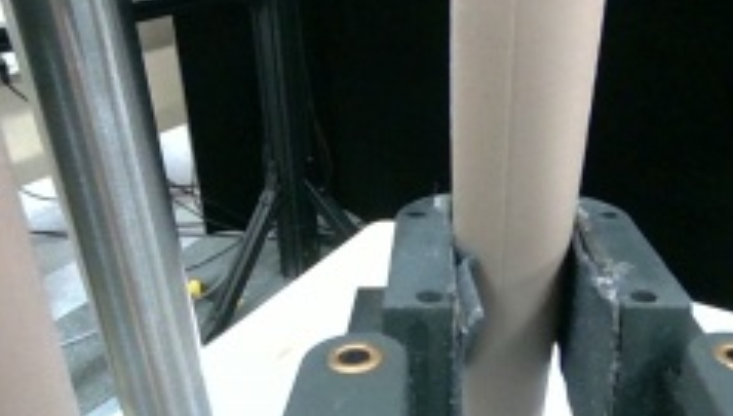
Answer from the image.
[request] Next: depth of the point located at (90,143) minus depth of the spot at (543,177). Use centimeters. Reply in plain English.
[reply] 3.4 cm more distance.
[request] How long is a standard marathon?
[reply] About 42.2 kilometres
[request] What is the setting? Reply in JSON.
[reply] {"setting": "indoor workspace", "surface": "white tabletop", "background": "black panels and cables on the floor"}
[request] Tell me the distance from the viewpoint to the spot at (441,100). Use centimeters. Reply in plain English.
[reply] Approximately 144.6 cm.
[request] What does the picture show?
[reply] Dark gripper jaws sit on either side of an upright beige cylinder, with a shiny metal pole to the left and a black stand behind.
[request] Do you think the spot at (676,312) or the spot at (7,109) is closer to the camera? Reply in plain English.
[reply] The spot at (676,312) is the nearer one.
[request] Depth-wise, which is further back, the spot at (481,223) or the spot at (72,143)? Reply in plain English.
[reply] The spot at (72,143) is the more distant one.
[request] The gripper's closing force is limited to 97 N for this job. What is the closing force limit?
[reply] 97 N
